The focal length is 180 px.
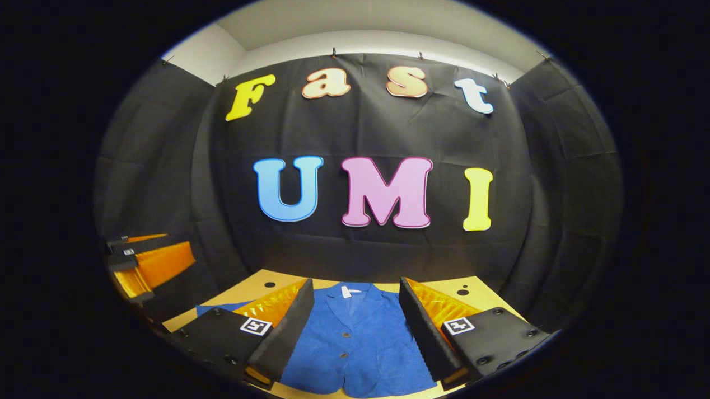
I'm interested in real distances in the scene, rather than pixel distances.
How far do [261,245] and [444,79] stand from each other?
1.356 meters

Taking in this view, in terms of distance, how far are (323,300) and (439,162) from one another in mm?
768

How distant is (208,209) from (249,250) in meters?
0.339

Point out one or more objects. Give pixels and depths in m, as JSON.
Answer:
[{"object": "table", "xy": [260, 291], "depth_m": 0.582}]

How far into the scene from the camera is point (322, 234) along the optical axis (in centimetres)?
72.5

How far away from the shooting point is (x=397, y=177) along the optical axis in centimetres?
66.2

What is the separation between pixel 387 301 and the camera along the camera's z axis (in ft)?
1.867

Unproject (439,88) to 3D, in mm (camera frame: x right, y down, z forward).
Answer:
(418, -631, 647)

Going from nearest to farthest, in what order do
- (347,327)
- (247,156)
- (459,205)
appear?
(347,327) → (459,205) → (247,156)

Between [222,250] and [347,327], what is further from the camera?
[222,250]

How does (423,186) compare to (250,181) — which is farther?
(250,181)

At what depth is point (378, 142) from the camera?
67.4cm

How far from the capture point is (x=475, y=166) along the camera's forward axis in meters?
0.642

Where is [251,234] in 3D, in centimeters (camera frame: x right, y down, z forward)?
(-51.3, 19.1, 76.1)

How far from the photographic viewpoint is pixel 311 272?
0.770 m

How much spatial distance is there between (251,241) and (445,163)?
0.982m

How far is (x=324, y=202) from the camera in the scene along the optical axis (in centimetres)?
70.8

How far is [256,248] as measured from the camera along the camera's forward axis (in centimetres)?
77.6
